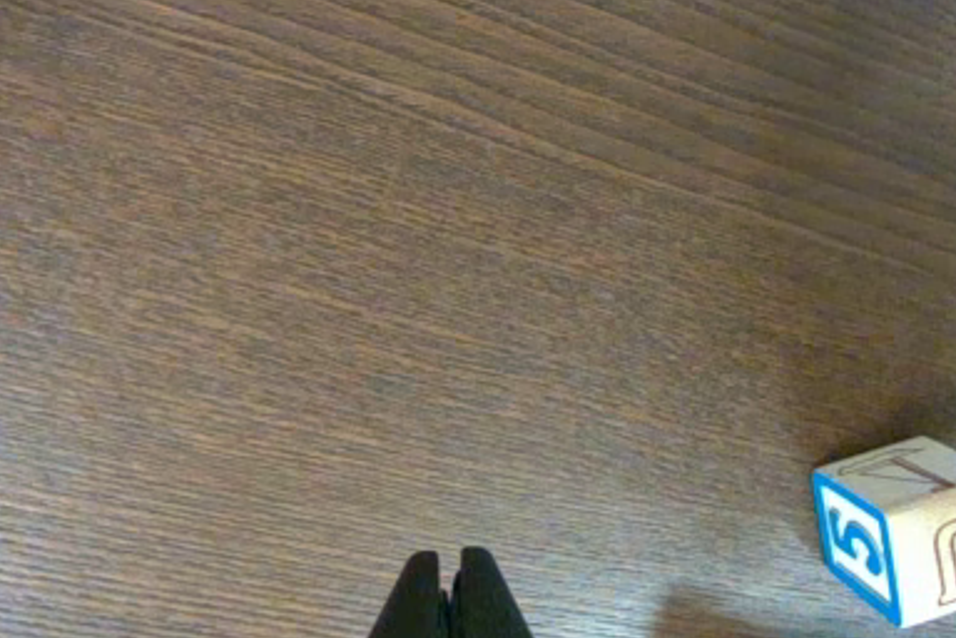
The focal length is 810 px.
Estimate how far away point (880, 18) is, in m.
0.19
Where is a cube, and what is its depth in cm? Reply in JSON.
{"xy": [912, 502], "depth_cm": 17.8}
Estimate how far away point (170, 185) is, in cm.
17.6
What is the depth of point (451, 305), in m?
0.19
